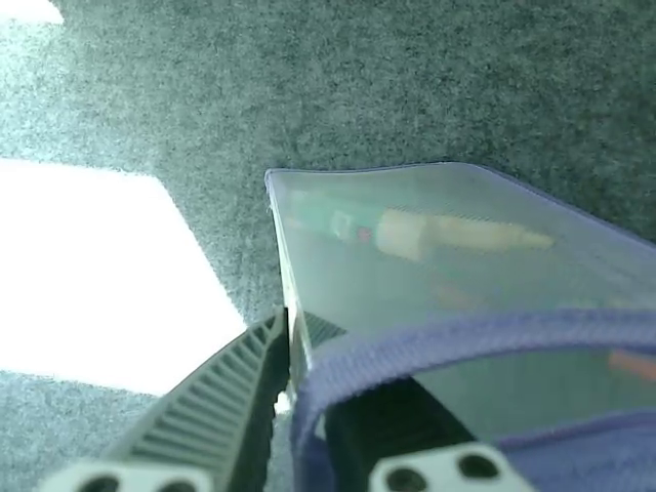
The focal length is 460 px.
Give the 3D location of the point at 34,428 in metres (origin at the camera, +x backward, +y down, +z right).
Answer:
(-0.279, 0.110, -0.176)

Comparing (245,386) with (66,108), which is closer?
(245,386)

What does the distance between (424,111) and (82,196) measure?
0.732ft

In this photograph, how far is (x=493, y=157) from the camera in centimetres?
29.0

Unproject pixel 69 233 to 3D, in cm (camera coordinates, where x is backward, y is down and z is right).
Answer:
(-29.2, -0.8, -16.1)

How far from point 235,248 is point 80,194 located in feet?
0.344

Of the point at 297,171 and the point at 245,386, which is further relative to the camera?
the point at 297,171

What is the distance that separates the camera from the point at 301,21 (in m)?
0.303

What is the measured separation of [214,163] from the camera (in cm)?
29.4

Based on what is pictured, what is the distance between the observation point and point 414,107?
0.295m

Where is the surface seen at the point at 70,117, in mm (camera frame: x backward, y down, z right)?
(-301, -84, -166)

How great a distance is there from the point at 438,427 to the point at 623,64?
12.02 inches

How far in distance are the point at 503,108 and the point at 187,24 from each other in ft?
0.695

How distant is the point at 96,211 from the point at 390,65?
0.682ft

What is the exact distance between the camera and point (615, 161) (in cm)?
28.7

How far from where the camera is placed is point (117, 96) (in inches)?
11.87

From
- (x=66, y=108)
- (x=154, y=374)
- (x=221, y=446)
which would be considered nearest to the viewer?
(x=221, y=446)

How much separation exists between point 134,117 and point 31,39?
9.2 cm

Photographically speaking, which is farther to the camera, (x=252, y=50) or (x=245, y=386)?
(x=252, y=50)

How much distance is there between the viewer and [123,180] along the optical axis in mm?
294

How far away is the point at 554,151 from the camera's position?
289 millimetres

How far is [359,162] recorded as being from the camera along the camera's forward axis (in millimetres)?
292

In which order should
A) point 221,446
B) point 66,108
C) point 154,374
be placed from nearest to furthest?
point 221,446 → point 154,374 → point 66,108
